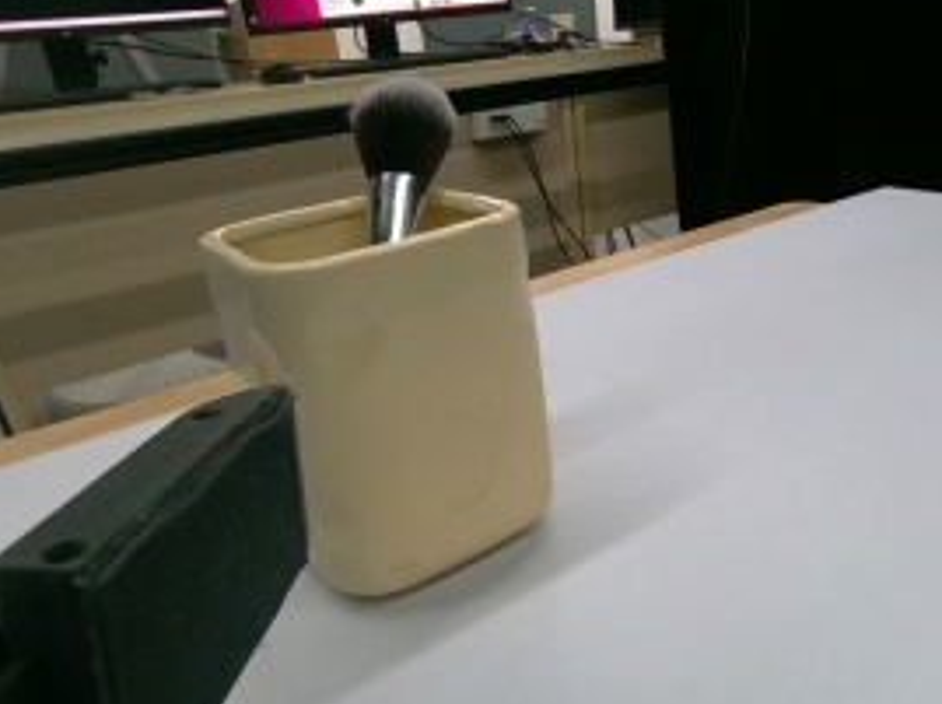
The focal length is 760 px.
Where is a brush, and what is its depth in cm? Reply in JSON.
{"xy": [404, 113], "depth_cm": 25.2}
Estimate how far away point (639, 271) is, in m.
0.54
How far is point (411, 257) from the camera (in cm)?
19.9
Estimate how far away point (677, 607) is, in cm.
22.0
